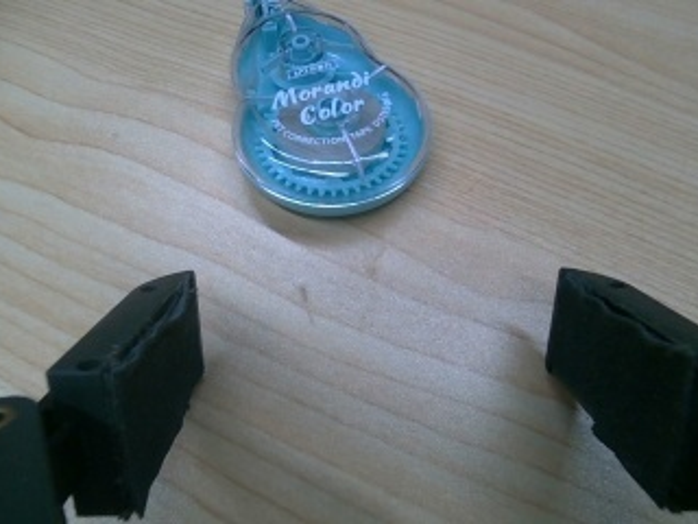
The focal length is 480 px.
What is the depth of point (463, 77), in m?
0.150
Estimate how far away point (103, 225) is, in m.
0.122
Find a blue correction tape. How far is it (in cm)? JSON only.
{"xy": [332, 125], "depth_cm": 11.9}
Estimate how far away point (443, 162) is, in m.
0.132
